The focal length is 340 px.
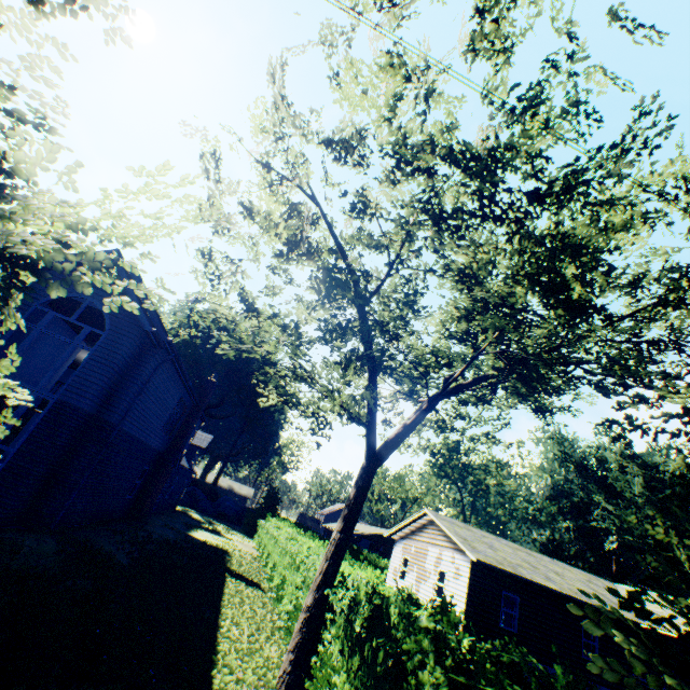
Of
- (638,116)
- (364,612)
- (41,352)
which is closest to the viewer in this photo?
(638,116)

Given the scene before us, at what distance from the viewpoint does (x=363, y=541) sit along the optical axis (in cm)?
4459

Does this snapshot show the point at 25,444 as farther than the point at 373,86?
Yes

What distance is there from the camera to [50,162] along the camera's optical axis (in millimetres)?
1847

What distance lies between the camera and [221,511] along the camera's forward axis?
43906 millimetres

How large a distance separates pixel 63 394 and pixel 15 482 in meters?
2.63

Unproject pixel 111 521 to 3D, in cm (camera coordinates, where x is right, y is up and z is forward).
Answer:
(-1063, -803, 1572)

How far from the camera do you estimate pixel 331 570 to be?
8.30 m

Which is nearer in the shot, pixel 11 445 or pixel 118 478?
pixel 118 478

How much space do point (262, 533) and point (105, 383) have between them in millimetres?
21328

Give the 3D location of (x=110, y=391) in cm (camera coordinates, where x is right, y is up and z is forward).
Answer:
(-826, -165, 1215)

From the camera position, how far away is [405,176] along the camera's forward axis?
7625mm

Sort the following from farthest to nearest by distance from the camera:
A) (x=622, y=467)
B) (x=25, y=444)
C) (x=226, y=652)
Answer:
1. (x=622, y=467)
2. (x=25, y=444)
3. (x=226, y=652)

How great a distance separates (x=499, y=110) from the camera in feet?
14.3

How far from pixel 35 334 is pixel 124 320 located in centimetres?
257

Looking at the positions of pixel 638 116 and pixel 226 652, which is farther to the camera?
pixel 226 652

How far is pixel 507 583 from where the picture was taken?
60.8 ft

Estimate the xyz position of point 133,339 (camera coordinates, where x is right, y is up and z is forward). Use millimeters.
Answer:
(-7436, 208, 12109)

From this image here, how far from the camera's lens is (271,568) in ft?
54.0

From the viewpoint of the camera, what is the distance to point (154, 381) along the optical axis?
14156 mm

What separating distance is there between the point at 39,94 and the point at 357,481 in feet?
30.1

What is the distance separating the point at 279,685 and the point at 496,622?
15.4 m

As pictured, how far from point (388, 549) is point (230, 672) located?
43.4 meters
